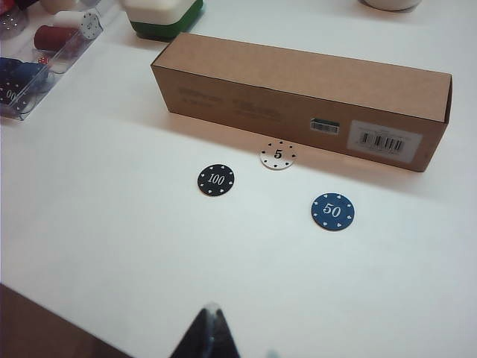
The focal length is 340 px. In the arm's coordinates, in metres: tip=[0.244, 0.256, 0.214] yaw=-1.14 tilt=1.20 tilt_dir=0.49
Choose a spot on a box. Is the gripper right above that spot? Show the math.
Box: at (373, 111)
Where the gripper would land: below the picture
Offset right in the picture ≈ 0.102 m
Offset up in the picture ≈ 0.198 m
Picture right, in the arm's axes = (cos(yaw), sin(yaw)) = (cos(-1.14), sin(-1.14)) = (0.418, -0.909)
Picture up, in the arm's axes = (-sin(yaw), cos(yaw)) = (0.909, 0.418)
Move = offset right × picture right + offset up × picture up = 0.102 × (0.418, -0.909) + 0.198 × (0.909, 0.418) = (0.223, -0.010) m
New position = tip + move = (0.244, 0.256) + (0.223, -0.010) = (0.467, 0.246) m
Distance to move = √(0.223² + (-0.010)²) = 0.223 m
Lined up (within 0.02 m)? 0.223 ≥ 0.02, so no
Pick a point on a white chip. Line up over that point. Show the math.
White chip: at (277, 156)
Where the gripper would land: below the picture
Offset right in the picture ≈ 0.016 m
Offset up in the picture ≈ 0.205 m
Picture right, in the arm's axes = (cos(yaw), sin(yaw)) = (cos(-1.14), sin(-1.14)) = (0.418, -0.909)
Picture up, in the arm's axes = (-sin(yaw), cos(yaw)) = (0.909, 0.418)
Move = offset right × picture right + offset up × picture up = 0.016 × (0.418, -0.909) + 0.205 × (0.909, 0.418) = (0.193, 0.071) m
New position = tip + move = (0.244, 0.256) + (0.193, 0.071) = (0.437, 0.327) m
Distance to move = √(0.193² + 0.071²) = 0.206 m
Lined up before moving (within 0.02 m)? 0.206 ≥ 0.02, so no
